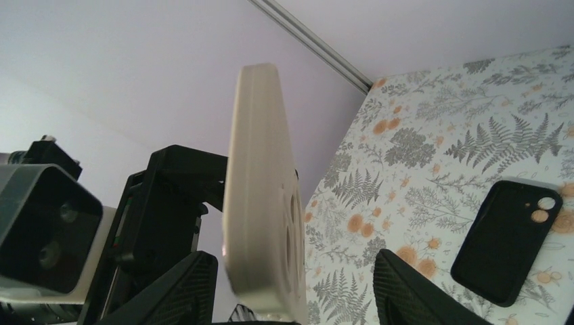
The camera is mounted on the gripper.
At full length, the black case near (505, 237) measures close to 0.152m.
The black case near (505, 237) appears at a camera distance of 0.360m.
